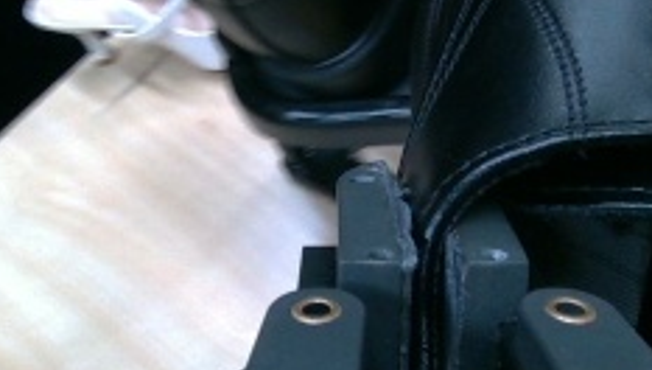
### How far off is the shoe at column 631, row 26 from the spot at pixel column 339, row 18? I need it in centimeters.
About 15.1cm.

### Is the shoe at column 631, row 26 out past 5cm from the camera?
Yes.

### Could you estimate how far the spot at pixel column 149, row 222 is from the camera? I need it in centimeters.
About 41.8cm.

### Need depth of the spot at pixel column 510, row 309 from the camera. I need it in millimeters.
About 77mm.

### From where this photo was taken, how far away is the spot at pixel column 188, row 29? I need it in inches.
About 17.9in.

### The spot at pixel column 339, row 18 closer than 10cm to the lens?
No.

